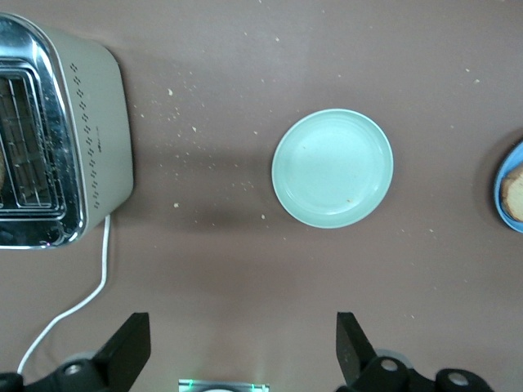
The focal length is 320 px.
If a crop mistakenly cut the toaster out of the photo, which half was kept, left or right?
right
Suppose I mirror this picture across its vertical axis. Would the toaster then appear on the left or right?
right
